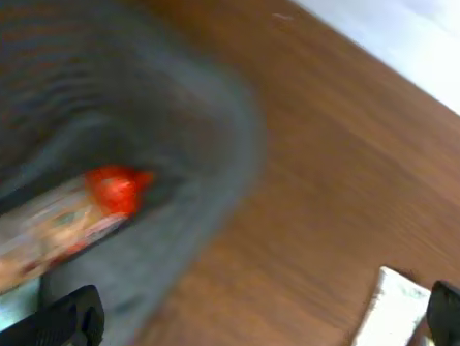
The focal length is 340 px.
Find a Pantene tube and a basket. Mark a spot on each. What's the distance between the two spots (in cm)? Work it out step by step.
Pantene tube: pixel (398, 304), depth ~ 50.1 cm
Basket: pixel (77, 90), depth ~ 47.9 cm
Offset across the image ~ 56.6 cm
Depth offset = 50.1 - 47.9 = 2.2 cm
Distance = sqrt(offset across the image**2 + depth offset**2) = sqrt(56.6**2 + 2.2**2) = 56.6 cm
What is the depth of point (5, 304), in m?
0.388
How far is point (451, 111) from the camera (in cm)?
59.5
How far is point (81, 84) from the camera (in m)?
0.485
